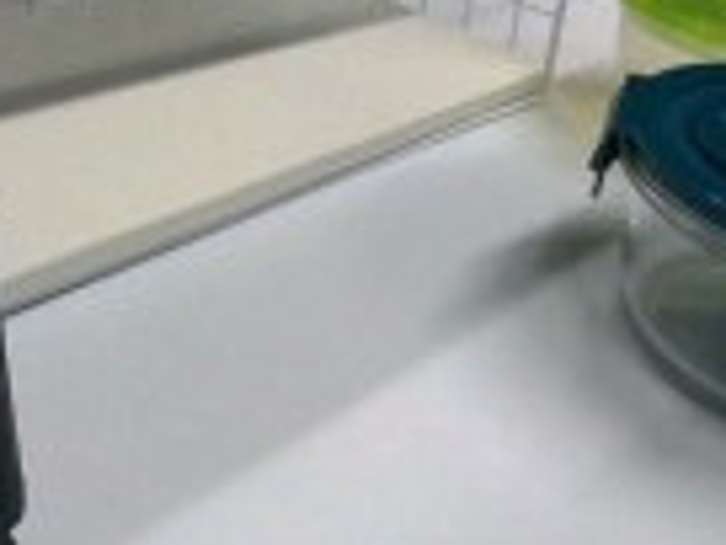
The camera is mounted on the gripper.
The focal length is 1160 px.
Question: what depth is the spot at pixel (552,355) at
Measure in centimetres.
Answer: 34.3cm

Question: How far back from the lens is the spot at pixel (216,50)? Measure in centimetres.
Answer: 46.5cm

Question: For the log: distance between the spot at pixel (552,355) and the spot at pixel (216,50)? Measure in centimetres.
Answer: 20.2cm

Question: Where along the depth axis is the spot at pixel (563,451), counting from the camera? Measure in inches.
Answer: 12.0in

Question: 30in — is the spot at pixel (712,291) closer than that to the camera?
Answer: Yes

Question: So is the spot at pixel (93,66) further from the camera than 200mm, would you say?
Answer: Yes

